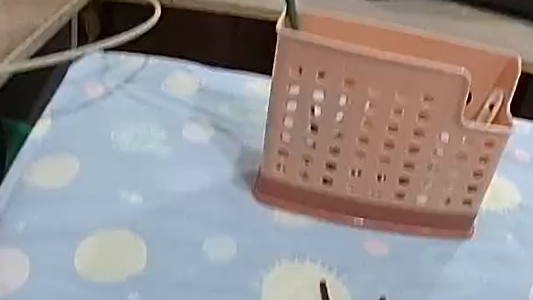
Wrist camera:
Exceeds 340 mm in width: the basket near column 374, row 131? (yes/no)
no
